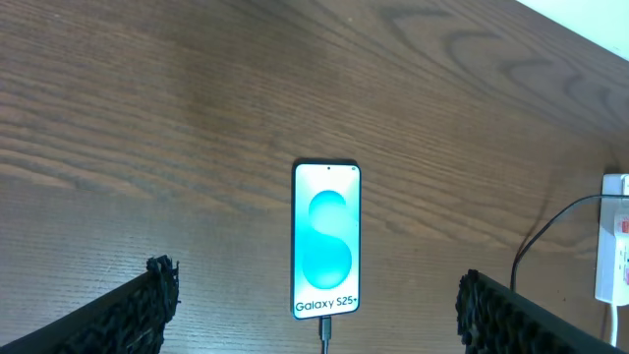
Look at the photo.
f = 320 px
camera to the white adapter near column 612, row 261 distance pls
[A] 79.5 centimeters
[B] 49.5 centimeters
[B]
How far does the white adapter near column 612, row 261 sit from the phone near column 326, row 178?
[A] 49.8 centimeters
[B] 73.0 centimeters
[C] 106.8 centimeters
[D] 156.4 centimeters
[A]
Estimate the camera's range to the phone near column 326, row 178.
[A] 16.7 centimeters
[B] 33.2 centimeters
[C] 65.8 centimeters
[B]
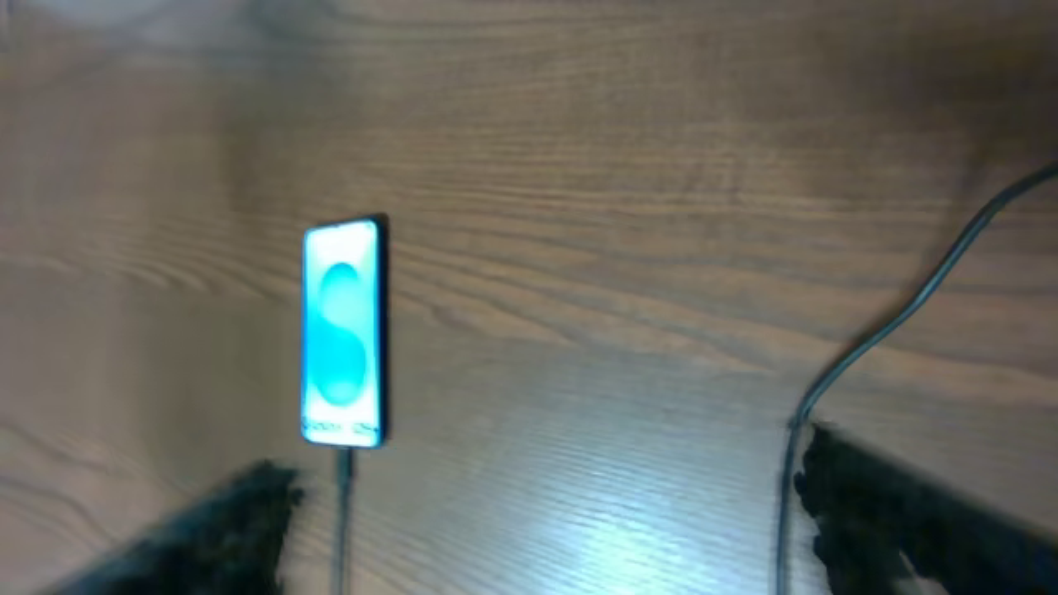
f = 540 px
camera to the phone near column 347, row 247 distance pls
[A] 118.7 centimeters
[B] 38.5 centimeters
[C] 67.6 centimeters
[B]
